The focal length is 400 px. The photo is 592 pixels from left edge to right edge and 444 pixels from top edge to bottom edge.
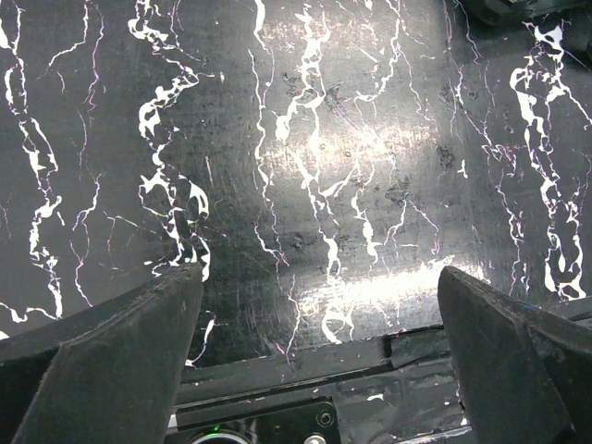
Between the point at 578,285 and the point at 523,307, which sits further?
the point at 578,285

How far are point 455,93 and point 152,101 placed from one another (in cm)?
25.5

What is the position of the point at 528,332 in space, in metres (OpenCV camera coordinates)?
(0.050, 0.024, 0.081)

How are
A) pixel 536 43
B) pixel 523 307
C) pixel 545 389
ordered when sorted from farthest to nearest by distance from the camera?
pixel 536 43 → pixel 523 307 → pixel 545 389

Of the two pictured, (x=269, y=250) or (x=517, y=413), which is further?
(x=269, y=250)

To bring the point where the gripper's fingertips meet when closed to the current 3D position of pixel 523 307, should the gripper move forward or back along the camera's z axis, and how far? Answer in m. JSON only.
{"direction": "back", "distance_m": 0.053}

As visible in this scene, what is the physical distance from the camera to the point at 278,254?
332mm

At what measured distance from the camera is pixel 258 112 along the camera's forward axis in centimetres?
33.2

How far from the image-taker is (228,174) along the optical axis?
330 mm

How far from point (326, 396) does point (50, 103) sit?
325 millimetres

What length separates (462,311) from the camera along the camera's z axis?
12.0 cm

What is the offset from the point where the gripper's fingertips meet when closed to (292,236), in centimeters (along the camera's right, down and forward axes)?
(-1.1, -0.7, 18.4)

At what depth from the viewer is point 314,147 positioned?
0.33 meters

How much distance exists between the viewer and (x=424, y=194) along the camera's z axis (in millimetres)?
339

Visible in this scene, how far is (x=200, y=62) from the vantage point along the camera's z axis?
0.33m

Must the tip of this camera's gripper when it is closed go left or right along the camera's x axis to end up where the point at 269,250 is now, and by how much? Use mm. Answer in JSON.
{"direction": "left", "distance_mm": 30}

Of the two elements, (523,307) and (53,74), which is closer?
(523,307)

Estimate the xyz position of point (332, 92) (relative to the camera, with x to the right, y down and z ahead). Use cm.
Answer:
(3.1, -10.9, 33.5)

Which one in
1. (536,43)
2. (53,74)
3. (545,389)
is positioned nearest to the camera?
(545,389)

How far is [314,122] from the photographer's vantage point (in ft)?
1.10

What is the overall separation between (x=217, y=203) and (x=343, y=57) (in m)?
0.16

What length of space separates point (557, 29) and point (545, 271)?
222mm

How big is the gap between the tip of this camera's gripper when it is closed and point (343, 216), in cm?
19.0

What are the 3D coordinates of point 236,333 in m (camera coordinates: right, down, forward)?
(-0.048, 0.091, 0.329)

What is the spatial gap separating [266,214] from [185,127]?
0.10 metres

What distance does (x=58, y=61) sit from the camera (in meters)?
0.32

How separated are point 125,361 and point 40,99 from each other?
0.31 meters
